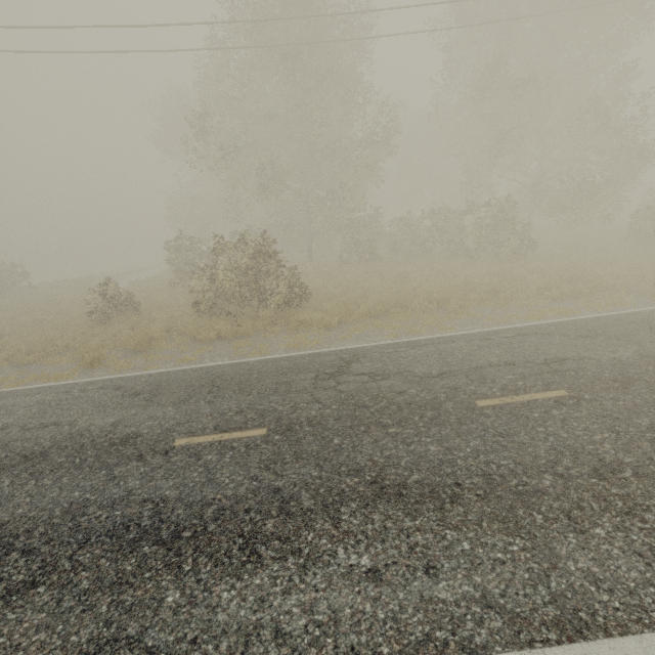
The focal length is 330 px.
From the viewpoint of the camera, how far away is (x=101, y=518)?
4.85m

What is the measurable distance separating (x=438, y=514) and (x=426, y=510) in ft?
0.52

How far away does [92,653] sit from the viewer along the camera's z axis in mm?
3379

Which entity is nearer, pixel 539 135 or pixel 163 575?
pixel 163 575

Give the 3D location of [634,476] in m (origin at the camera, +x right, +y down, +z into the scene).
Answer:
(4.23, 2.05, 4.52)

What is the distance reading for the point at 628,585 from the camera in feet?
11.2

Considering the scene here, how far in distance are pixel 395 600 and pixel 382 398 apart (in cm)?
367

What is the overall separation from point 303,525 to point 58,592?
3.01 meters

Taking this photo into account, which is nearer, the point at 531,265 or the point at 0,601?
the point at 0,601

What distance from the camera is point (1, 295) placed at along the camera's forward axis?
25.6 m

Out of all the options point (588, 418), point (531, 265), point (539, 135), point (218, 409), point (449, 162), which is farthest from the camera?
point (449, 162)

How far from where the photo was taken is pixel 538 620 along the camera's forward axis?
10.6 feet

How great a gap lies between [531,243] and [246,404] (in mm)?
17354

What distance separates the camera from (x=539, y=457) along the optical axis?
4.97m

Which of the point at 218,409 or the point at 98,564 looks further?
the point at 218,409

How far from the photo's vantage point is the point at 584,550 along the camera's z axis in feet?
12.3

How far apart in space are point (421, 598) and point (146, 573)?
328 cm

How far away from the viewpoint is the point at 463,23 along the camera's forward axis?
20.0 m

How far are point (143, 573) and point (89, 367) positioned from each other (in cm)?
887

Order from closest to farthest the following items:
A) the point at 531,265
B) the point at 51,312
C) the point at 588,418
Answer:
the point at 588,418
the point at 531,265
the point at 51,312

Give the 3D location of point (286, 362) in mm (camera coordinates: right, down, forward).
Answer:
(-1157, 985, 9141)

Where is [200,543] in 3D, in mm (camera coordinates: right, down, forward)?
(-1681, 2855, 4320)

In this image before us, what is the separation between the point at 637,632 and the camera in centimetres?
307
